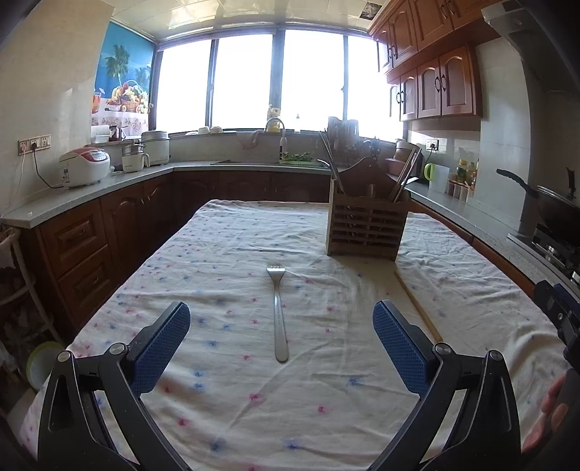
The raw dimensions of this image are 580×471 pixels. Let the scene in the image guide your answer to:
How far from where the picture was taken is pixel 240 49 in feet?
5.339

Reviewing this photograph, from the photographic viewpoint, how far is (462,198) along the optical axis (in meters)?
0.874

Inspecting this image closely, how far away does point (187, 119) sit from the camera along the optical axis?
75.93 inches

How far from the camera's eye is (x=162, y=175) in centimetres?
129.0

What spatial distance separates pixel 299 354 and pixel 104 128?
1938 mm

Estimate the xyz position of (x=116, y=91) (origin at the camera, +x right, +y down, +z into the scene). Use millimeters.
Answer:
(-1405, -1263, 1222)

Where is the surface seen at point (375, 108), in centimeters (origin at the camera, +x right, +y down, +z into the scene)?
(93.2, -126.0, 176.6)

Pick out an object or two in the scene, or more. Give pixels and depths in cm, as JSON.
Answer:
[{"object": "counter", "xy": [232, 232], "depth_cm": 48.0}, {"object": "metal fork", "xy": [278, 312], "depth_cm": 26.1}, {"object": "wooden holder", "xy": [364, 226], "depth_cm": 38.0}]

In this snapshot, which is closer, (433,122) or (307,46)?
(433,122)

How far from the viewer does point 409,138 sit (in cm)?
178.2

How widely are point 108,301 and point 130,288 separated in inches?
1.65

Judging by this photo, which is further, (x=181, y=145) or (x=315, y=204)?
(x=181, y=145)

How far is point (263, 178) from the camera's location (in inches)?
55.07

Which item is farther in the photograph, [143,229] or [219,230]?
[143,229]

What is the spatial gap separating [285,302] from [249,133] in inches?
71.01

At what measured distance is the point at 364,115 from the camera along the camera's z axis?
1809mm

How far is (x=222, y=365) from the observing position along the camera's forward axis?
0.183 meters

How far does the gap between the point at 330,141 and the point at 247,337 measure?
1700 mm
